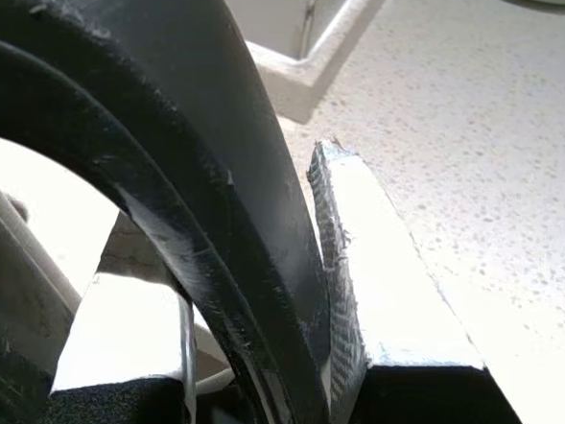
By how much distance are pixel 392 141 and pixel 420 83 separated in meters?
0.07

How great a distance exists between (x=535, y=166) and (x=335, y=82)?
15.9 cm

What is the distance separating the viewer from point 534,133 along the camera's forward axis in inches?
19.66

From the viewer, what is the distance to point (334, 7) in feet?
1.53

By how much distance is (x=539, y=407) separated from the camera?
1.244 feet

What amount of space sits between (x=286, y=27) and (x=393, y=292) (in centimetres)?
37.3

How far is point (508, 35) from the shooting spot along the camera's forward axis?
560 mm

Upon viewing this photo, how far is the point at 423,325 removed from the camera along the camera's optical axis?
0.272 ft

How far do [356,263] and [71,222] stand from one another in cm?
35.6

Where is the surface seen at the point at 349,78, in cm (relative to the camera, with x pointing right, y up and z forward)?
(5.2, 10.8, 51.4)

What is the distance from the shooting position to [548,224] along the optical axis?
452mm

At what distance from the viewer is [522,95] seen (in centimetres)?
52.1

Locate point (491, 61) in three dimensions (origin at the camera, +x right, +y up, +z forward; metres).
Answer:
(0.169, 0.124, 0.540)

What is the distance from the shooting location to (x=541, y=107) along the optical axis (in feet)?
1.69
